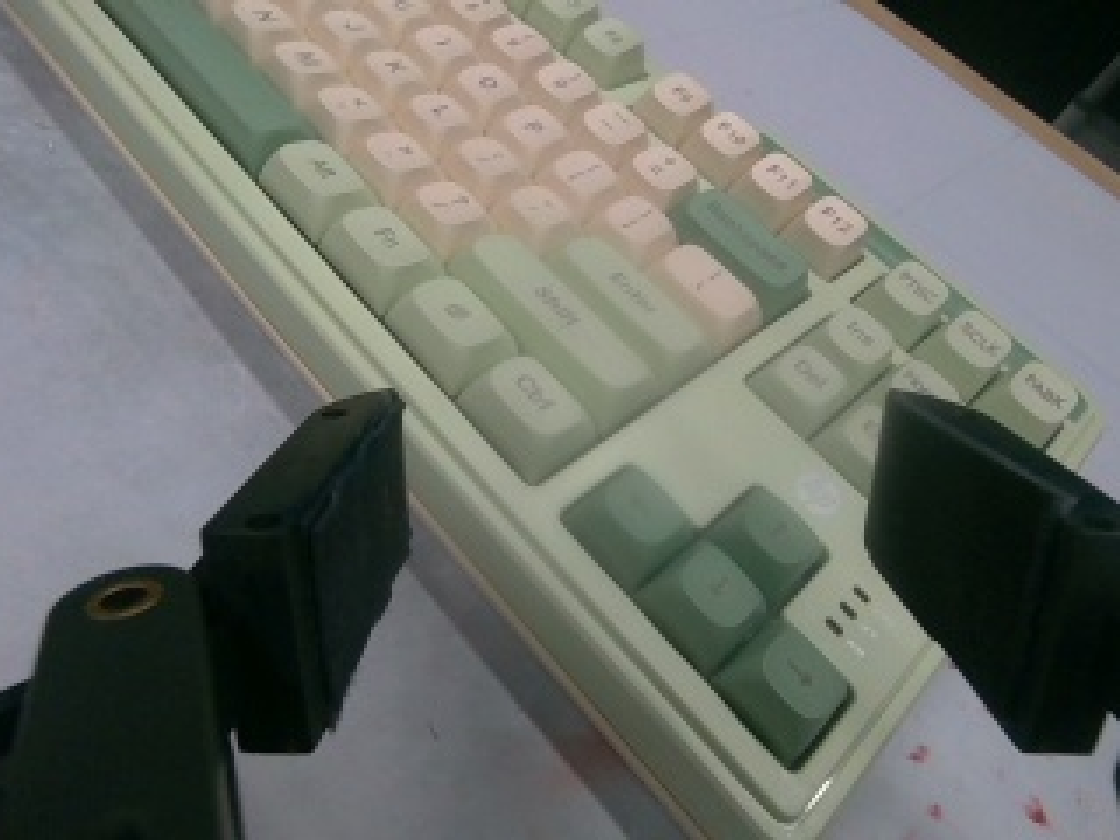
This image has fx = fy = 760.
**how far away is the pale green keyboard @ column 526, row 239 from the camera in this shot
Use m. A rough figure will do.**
roughly 0.17 metres

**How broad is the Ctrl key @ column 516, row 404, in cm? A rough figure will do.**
roughly 2 centimetres

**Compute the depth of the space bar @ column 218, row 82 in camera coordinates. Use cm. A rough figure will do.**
roughly 17 centimetres

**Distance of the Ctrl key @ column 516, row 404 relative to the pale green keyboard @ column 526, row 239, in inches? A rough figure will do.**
roughly 2 inches

